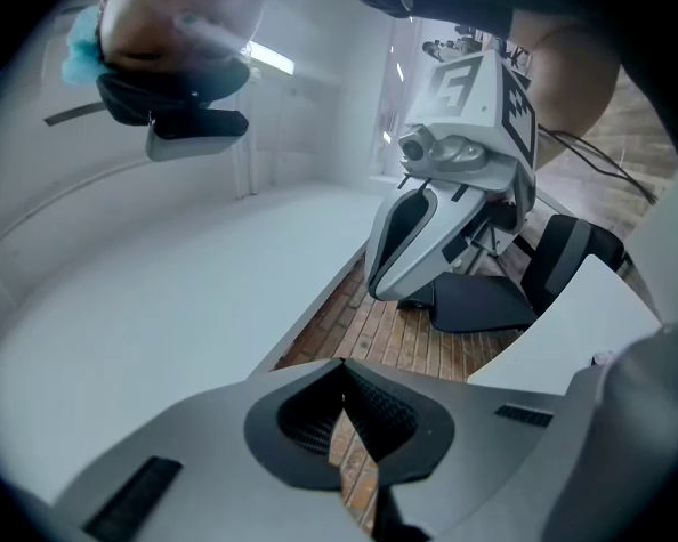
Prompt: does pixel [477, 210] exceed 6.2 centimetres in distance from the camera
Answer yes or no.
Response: yes

